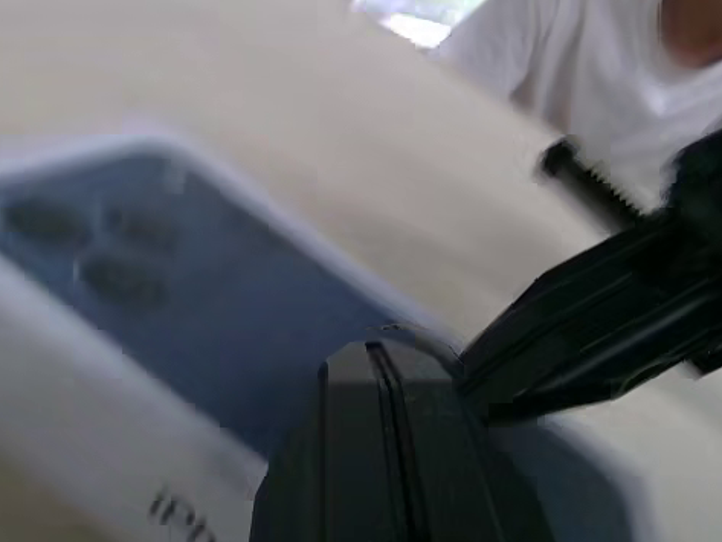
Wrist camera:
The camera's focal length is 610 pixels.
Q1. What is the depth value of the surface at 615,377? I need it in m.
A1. 0.127 m

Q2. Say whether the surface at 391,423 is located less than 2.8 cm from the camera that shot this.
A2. No

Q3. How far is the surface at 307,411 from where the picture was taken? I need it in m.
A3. 0.074 m

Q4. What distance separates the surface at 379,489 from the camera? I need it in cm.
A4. 6.2 cm

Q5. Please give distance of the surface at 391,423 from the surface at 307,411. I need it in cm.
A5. 1.1 cm

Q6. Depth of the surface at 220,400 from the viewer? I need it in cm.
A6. 10.2 cm

